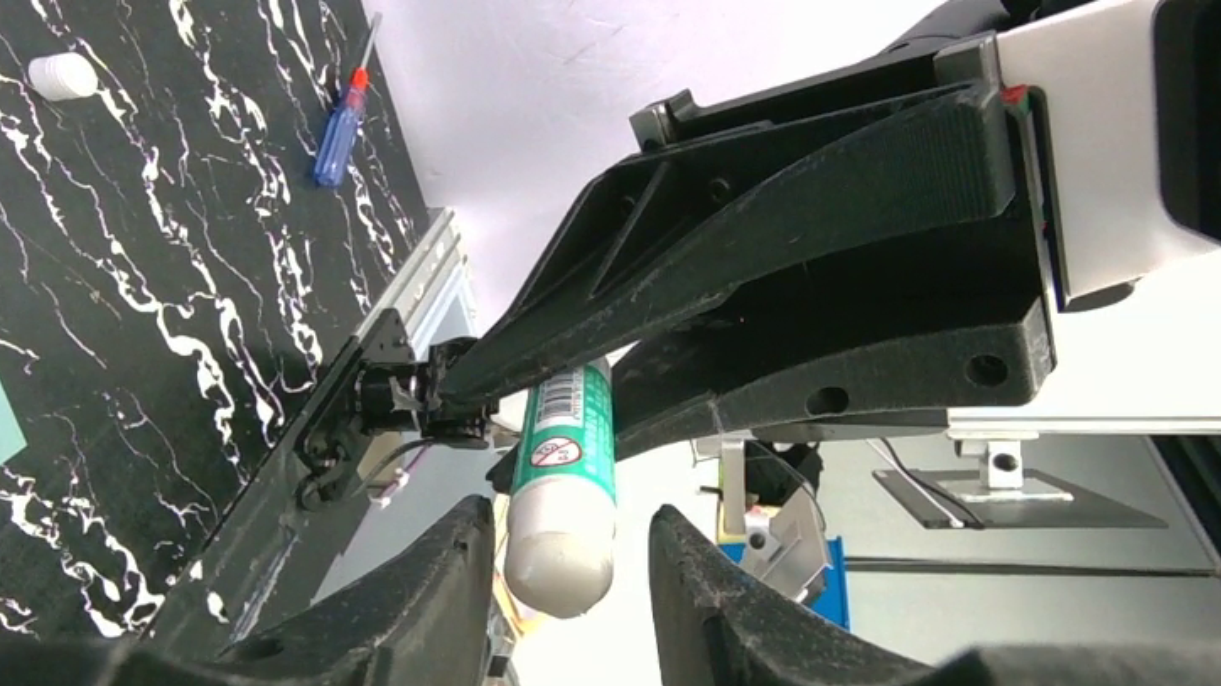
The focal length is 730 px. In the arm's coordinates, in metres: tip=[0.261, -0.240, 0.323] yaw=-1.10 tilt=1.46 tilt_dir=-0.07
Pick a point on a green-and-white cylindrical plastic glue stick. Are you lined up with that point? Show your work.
Green-and-white cylindrical plastic glue stick: at (564, 479)
Going straight down, the gripper lands: left of the picture
Error right in the picture ≈ -0.025 m, ignoring height (the point only appears right of the landing spot because of the viewpoint)
Error up in the picture ≈ 0.002 m
Picture right, in the arm's axes = (cos(yaw), sin(yaw)) = (cos(-1.10), sin(-1.10)) = (0.454, -0.891)
Picture up, in the arm's axes = (-sin(yaw), cos(yaw)) = (0.891, 0.454)
Move = error right * picture right + error up * picture up = -0.025 * (0.454, -0.891) + 0.002 * (0.891, 0.454) = (-0.010, 0.023) m
Target = tip + move = (0.261, -0.240) + (-0.010, 0.023) = (0.251, -0.217) m
Length of the move = sqrt((-0.010)^2 + 0.023^2) = 0.025 m
Lined up (within 0.02 m)? 0.025 >= 0.02, so no
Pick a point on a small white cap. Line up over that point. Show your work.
Small white cap: at (63, 80)
Going straight down, the gripper lands: left of the picture
Error right in the picture ≈ 0.121 m
Error up in the picture ≈ 0.209 m
Picture right, in the arm's axes = (cos(yaw), sin(yaw)) = (cos(-1.10), sin(-1.10)) = (0.454, -0.891)
Picture up, in the arm's axes = (-sin(yaw), cos(yaw)) = (0.891, 0.454)
Move = error right * picture right + error up * picture up = 0.121 * (0.454, -0.891) + 0.209 * (0.891, 0.454) = (0.241, -0.013) m
Target = tip + move = (0.261, -0.240) + (0.241, -0.013) = (0.502, -0.253) m
Length of the move = sqrt(0.241^2 + (-0.013)^2) = 0.241 m
Lined up before the move (within 0.02 m)? 0.241 >= 0.02, so no
